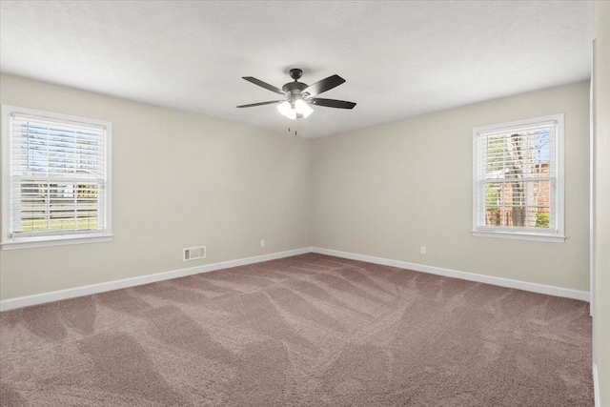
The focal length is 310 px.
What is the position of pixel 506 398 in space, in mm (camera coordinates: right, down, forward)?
(1247, 1209, 1896)

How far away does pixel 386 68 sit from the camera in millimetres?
3262

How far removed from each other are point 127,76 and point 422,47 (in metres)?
3.16

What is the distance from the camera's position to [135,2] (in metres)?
2.19

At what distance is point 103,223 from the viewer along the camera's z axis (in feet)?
13.5

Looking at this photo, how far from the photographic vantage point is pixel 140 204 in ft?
14.5

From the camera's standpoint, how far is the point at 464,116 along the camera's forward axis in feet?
15.1

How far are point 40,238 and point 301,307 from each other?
3192 mm

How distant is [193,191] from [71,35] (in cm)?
268

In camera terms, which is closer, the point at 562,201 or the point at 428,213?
the point at 562,201

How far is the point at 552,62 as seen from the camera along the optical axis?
3131mm

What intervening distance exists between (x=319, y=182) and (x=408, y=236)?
234 cm

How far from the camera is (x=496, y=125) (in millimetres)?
4281

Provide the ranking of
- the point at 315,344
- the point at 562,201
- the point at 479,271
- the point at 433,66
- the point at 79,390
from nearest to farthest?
the point at 79,390
the point at 315,344
the point at 433,66
the point at 562,201
the point at 479,271

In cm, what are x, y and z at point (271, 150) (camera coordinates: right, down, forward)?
(-68, -107, 613)

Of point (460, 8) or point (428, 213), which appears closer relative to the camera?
point (460, 8)

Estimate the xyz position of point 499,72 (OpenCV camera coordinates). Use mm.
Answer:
(2146, -1438, 3373)

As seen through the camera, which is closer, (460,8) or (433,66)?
(460,8)

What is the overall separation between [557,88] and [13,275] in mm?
6837

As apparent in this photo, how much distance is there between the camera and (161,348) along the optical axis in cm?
252

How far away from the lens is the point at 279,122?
558cm

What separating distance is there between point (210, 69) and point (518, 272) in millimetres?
4650

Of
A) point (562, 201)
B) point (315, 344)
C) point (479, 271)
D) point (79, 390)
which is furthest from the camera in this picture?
point (479, 271)
